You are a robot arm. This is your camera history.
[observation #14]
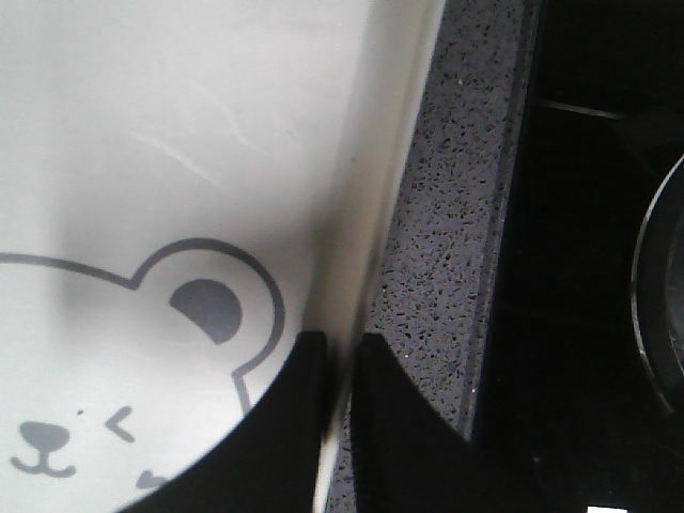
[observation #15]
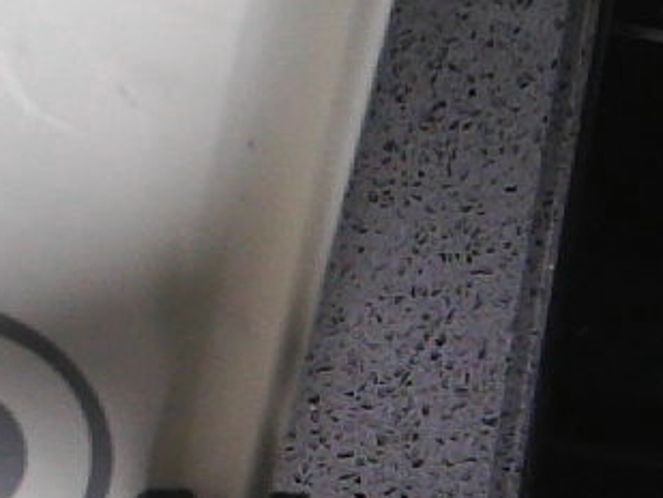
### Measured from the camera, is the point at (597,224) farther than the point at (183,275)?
Yes

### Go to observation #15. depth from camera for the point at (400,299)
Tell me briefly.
Around 24.5 cm.

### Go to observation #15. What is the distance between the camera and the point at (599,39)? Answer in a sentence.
The depth is 25.3 cm.

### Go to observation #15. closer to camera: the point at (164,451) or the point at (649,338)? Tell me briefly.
The point at (164,451), I think.

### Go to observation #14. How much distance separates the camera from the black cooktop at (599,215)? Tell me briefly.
Depth: 24.3 cm.

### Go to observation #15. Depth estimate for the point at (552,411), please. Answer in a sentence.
The depth is 24.5 cm.

